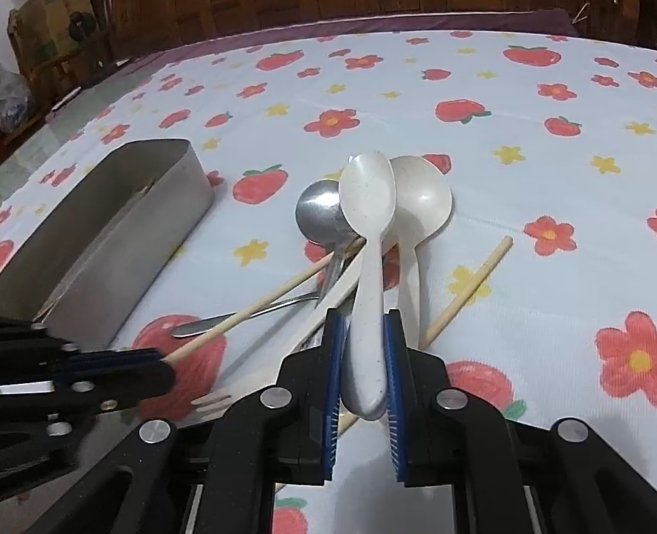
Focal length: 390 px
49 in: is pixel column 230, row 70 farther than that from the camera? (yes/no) no
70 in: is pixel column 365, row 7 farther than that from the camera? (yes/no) no
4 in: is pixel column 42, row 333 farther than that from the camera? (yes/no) yes
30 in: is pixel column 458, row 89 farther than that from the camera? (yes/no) no
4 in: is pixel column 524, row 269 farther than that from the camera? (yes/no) yes
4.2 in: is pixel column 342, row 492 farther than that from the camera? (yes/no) yes
